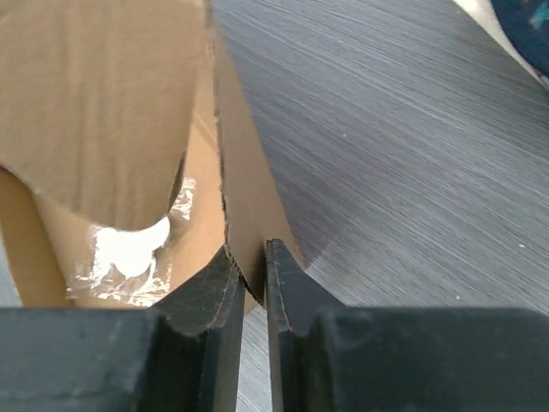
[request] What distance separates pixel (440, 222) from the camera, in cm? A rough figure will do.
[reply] The depth is 30 cm.
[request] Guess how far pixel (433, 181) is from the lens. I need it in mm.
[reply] 309 mm from the camera.
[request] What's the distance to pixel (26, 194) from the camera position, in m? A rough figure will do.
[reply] Looks like 0.38 m.
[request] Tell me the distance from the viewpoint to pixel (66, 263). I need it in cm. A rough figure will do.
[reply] Its depth is about 36 cm.
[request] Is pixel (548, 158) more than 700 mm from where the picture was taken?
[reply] No
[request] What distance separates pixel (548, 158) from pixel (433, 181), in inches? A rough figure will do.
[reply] About 3 in.
